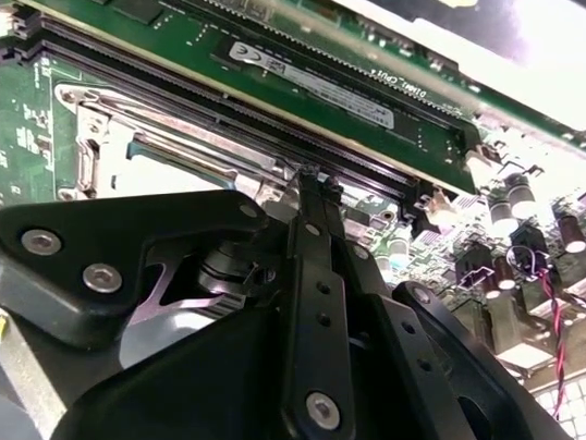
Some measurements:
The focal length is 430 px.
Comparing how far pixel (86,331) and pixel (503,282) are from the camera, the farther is pixel (503,282).
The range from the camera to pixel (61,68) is 14.4 cm.
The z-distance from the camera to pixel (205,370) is 6.8 cm.
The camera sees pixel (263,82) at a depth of 10.9 cm.
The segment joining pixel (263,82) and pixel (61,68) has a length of 8.2 cm.
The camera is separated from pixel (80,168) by 16.9 cm.
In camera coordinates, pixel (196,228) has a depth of 9.7 cm.
